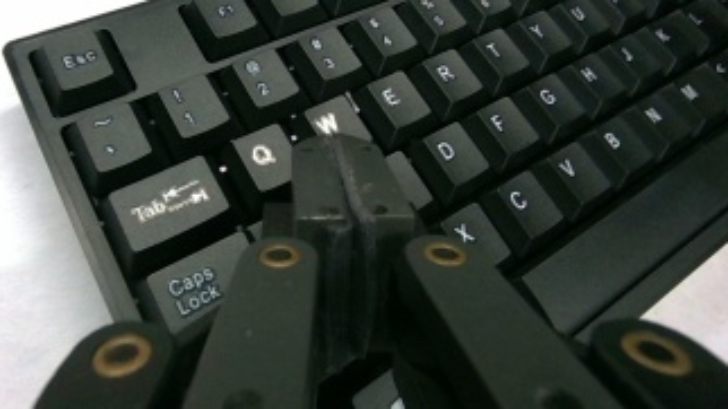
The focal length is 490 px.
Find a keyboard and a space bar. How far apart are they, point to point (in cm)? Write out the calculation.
Keyboard: pixel (525, 37), depth ≈ 14.5 cm
Space bar: pixel (602, 260), depth ≈ 11.8 cm
Gap in the image plane ≈ 6.0 cm
Depth gap = 14.5 − 11.8 = 2.7 cm
Distance = √(gap in the image plane² + depth gap²) = √(6.0² + 2.7²) = 6.6 cm
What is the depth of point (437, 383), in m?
0.06
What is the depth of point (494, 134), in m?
0.13
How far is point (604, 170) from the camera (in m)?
0.13
